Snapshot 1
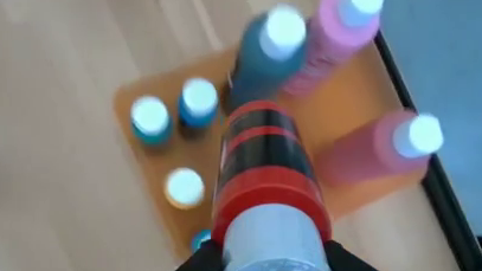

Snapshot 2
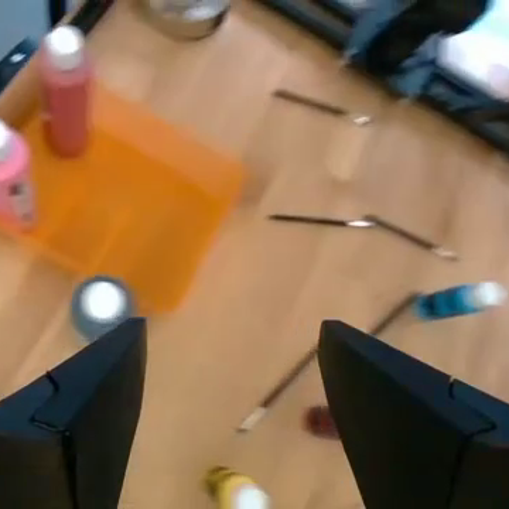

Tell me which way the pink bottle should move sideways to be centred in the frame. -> right
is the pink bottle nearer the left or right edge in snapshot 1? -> right
